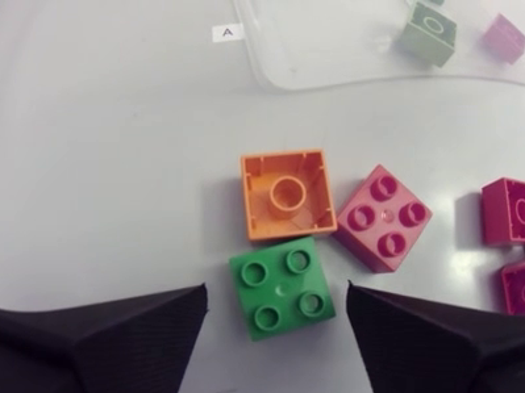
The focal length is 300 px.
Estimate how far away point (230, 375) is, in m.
0.113
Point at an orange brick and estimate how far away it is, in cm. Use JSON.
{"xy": [287, 193], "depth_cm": 11.2}
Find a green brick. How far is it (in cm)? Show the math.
Pixel: (280, 285)
Endpoints: (238, 300), (324, 275)
Apparent size = √((324 − 238)² + (300 − 275)²) = 90 px
Physical size ≈ 3.2 cm
Depth = focal length × physical size ÷ apparent size = 300 × 3.2 ÷ 90 = 10.7 cm
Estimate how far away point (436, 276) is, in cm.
12.5
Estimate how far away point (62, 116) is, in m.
0.134
